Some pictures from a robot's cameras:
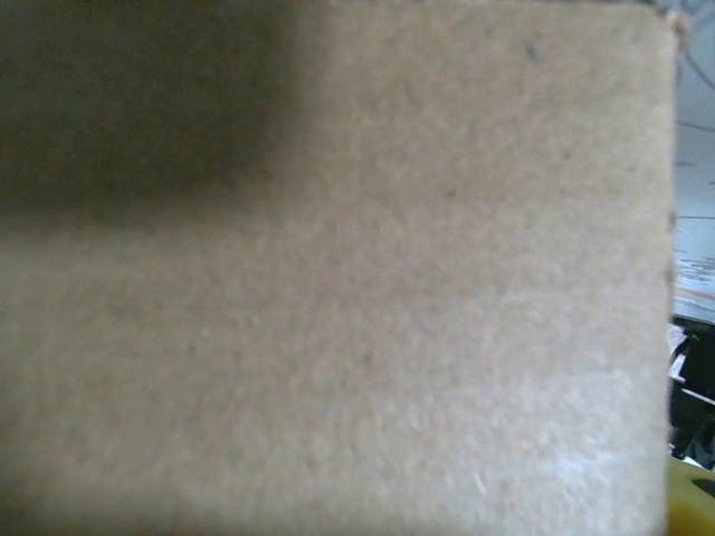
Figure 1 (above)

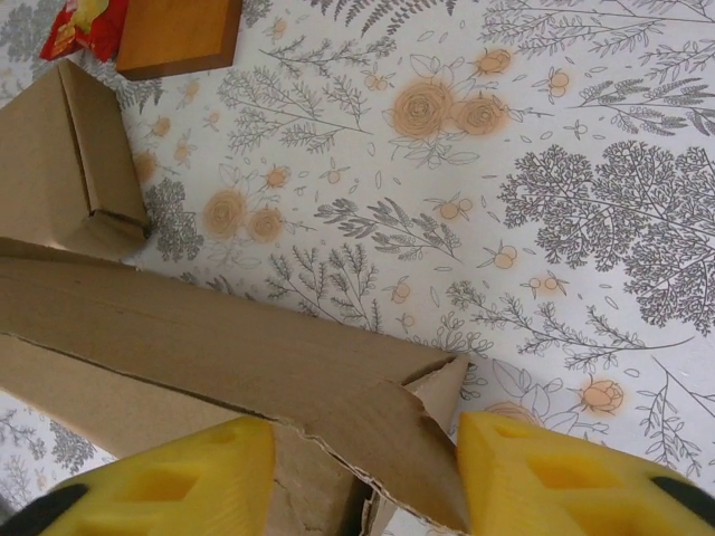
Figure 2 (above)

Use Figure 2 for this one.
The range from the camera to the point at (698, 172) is 24 centimeters.
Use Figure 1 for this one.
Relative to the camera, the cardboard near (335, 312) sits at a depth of 6 centimeters.
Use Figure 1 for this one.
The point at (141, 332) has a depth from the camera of 6 centimeters.
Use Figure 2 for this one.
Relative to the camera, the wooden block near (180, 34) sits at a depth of 38 centimeters.
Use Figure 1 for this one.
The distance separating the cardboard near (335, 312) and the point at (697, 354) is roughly 60 centimeters.
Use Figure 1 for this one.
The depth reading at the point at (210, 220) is 6 centimeters.
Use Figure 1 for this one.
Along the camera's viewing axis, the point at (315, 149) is 6 centimeters out.
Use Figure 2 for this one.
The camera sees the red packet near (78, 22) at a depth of 41 centimeters.
